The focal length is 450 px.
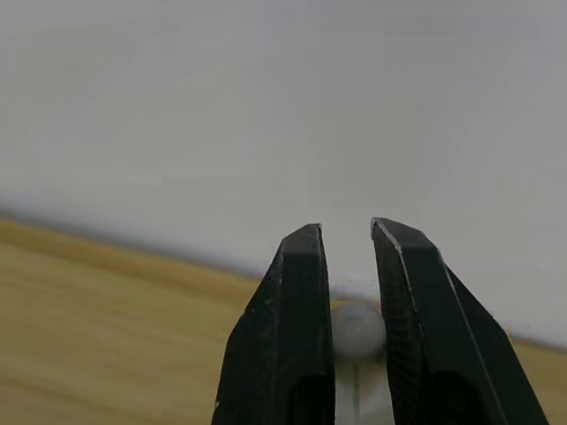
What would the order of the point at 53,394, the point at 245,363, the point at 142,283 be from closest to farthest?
1. the point at 245,363
2. the point at 53,394
3. the point at 142,283

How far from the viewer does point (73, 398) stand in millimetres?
153

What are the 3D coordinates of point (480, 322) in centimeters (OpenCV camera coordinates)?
(3.0, 1.7, 6.7)

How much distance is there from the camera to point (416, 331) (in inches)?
2.59

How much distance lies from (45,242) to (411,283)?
17.1 cm

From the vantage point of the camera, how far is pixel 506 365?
0.06 metres

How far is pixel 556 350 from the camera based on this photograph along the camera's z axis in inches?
6.85

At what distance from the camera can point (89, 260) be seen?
0.621 feet

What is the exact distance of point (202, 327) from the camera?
0.17 meters

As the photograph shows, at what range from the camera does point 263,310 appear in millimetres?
71

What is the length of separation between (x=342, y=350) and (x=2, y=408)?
5.04 inches

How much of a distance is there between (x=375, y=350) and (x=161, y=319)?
0.374ft

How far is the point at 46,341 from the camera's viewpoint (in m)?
0.17

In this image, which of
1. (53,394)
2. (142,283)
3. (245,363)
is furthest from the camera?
(142,283)

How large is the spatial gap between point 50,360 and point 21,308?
26 mm

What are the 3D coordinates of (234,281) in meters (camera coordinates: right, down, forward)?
(-0.020, 0.028, 0.186)

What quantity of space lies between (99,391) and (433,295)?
0.13m

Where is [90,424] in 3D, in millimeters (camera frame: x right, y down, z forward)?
(-61, 67, 148)

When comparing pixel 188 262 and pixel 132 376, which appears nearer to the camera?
pixel 132 376

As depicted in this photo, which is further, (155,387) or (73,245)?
(73,245)

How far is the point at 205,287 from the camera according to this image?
0.18 m

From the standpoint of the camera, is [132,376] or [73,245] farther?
[73,245]

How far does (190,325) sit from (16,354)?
0.06m
